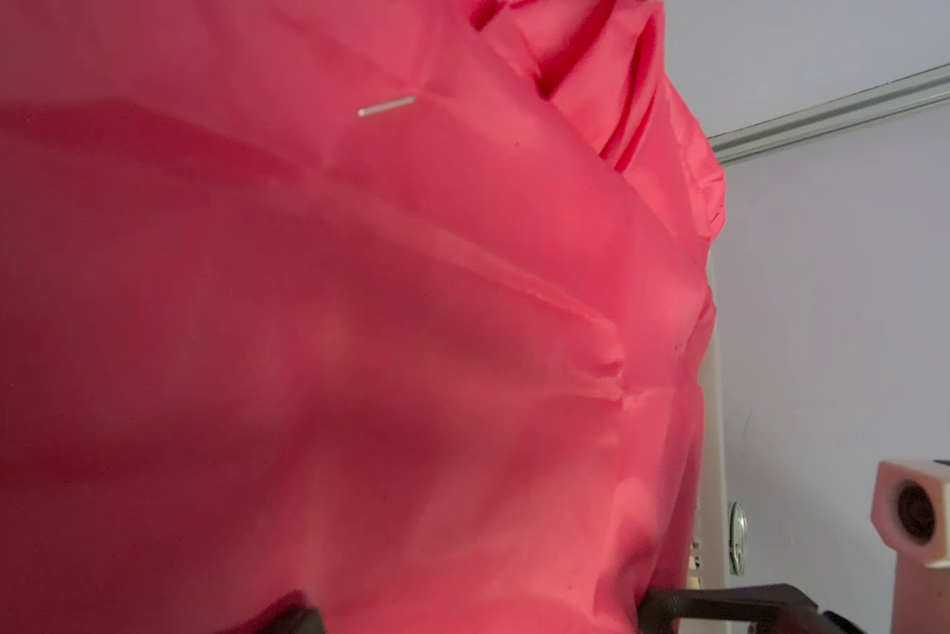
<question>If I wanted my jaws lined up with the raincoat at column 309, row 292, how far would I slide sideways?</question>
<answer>Just about 0.046 meters to the left.</answer>
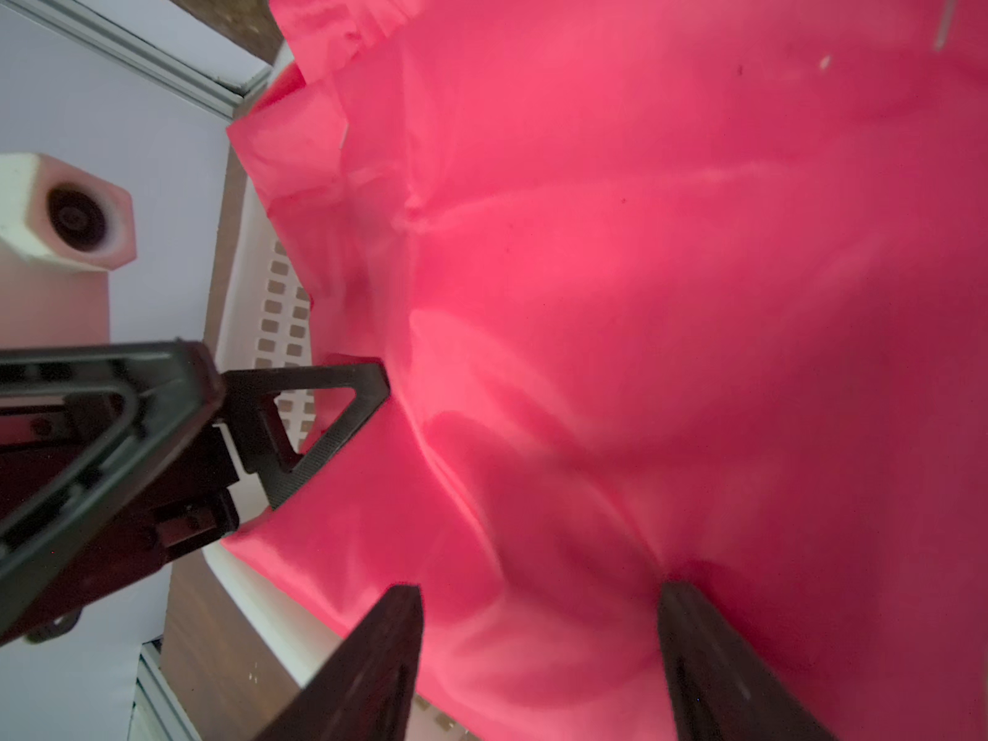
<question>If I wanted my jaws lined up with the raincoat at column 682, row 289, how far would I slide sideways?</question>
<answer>Just about 0.036 meters to the right.</answer>
